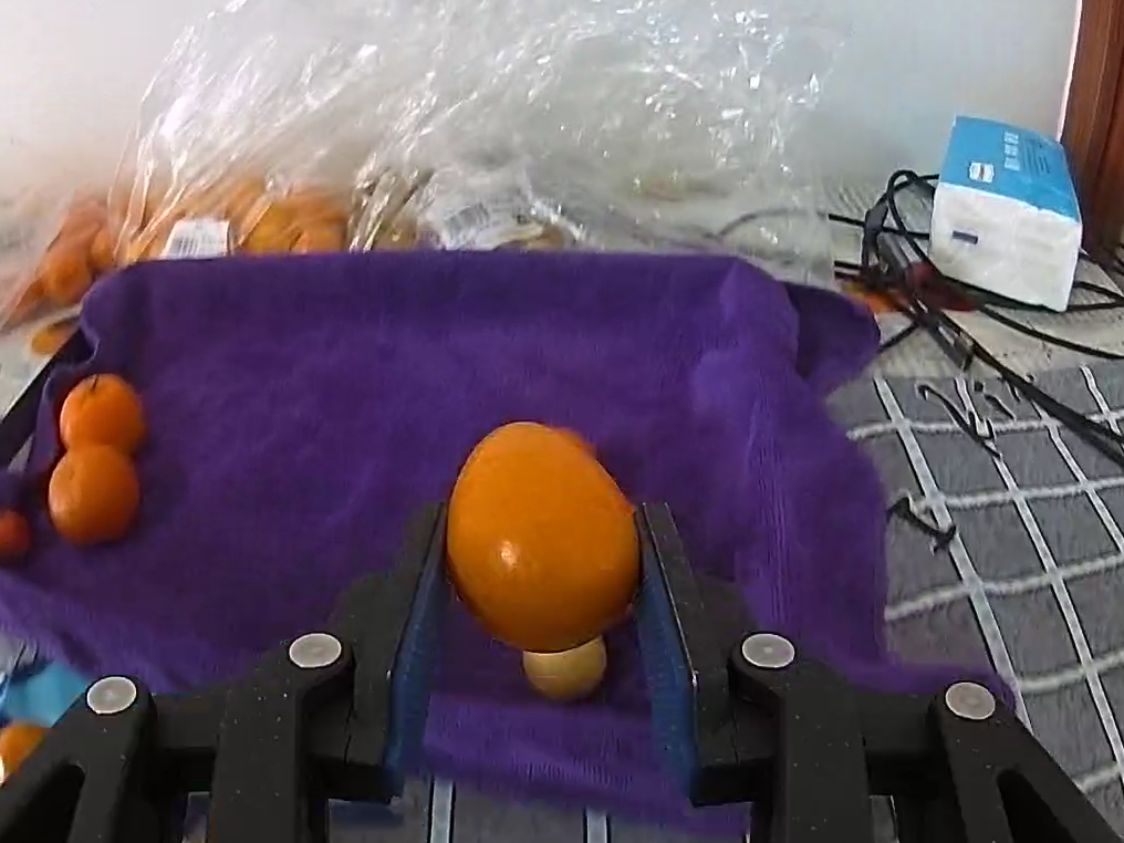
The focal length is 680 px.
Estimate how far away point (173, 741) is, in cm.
6.1
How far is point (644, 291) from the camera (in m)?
0.30
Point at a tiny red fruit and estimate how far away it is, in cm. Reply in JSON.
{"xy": [4, 534], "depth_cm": 20.9}
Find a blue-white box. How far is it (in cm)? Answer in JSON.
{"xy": [1008, 225], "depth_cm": 29.3}
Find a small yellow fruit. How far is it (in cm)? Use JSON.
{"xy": [562, 667], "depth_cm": 16.9}
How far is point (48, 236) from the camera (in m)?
0.36
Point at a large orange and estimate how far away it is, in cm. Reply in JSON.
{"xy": [540, 549], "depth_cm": 9.9}
